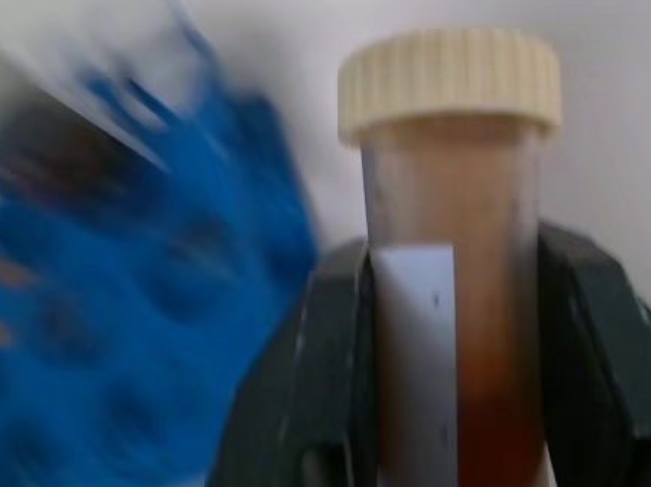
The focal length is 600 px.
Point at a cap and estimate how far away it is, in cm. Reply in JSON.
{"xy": [423, 73], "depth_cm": 7.5}
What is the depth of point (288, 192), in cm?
15.8
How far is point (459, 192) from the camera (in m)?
0.078
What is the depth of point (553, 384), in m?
0.076
